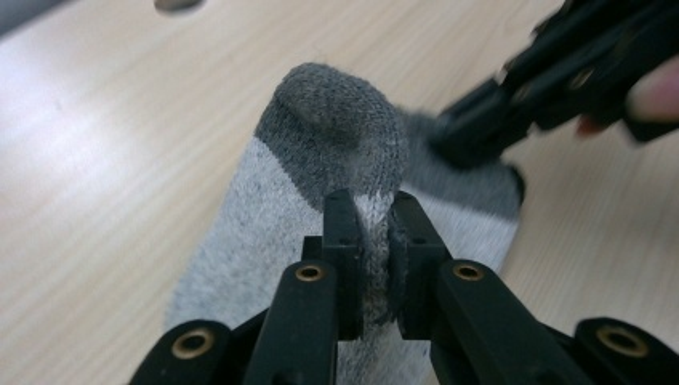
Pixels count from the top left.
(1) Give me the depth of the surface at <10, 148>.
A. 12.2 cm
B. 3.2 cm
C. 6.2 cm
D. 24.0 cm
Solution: D
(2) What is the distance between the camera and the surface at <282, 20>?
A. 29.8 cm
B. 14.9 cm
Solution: A
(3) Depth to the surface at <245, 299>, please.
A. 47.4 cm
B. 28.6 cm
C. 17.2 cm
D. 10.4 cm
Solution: C
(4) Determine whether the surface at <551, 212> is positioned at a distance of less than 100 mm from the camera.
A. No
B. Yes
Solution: A
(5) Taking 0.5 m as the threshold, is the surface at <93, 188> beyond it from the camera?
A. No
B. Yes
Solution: A
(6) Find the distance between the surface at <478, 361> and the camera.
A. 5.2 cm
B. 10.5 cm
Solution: A
